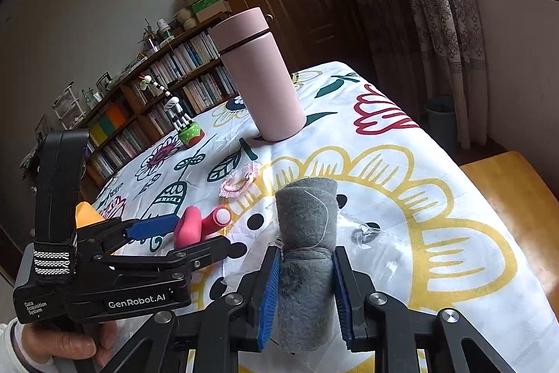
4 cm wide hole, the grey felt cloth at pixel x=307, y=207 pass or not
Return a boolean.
true
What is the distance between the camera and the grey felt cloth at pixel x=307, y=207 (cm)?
11.4
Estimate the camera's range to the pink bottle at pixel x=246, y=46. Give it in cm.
20.9
